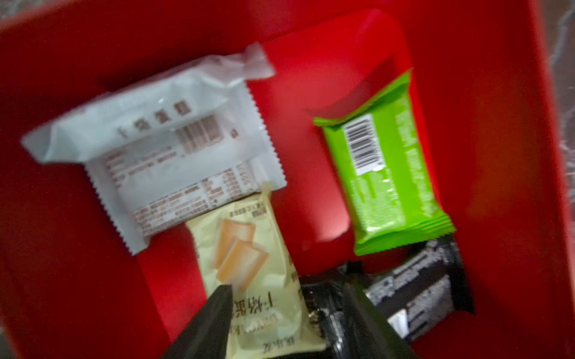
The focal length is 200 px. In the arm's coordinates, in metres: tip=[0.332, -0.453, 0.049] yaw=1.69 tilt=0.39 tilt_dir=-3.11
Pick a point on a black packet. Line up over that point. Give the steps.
Black packet: pixel (417, 295)
Where the gripper would land: (287, 292)
Gap right in the picture ≈ 0.070 m
Gap up in the picture ≈ -0.008 m
Picture right, in the arm's axes = (cos(yaw), sin(yaw)) = (cos(1.69), sin(1.69)) = (-0.119, 0.993)
Picture up, in the arm's axes = (-sin(yaw), cos(yaw)) = (-0.993, -0.119)
Move = gap right × picture right + gap up × picture up = 0.070 × (-0.119, 0.993) + (-0.008) × (-0.993, -0.119) = (0.000, 0.070) m
Target = tip + move = (0.332, -0.453) + (0.000, 0.070) = (0.332, -0.383) m
Length of the move = √(0.000² + 0.070²) = 0.070 m
Already lined up (within 0.02 m)? 0.070 ≥ 0.02, so no
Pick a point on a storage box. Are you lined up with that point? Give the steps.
Storage box: pixel (497, 140)
Where the gripper would land: (287, 292)
Gap right in the picture ≈ 0.082 m
Gap up in the picture ≈ 0.066 m
Picture right, in the arm's axes = (cos(yaw), sin(yaw)) = (cos(1.69), sin(1.69)) = (-0.119, 0.993)
Picture up, in the arm's axes = (-sin(yaw), cos(yaw)) = (-0.993, -0.119)
Move = gap right × picture right + gap up × picture up = 0.082 × (-0.119, 0.993) + 0.066 × (-0.993, -0.119) = (-0.075, 0.074) m
Target = tip + move = (0.332, -0.453) + (-0.075, 0.074) = (0.257, -0.379) m
Length of the move = √((-0.075)² + 0.074²) = 0.105 m
Lined up (within 0.02 m)? 0.105 ≥ 0.02, so no
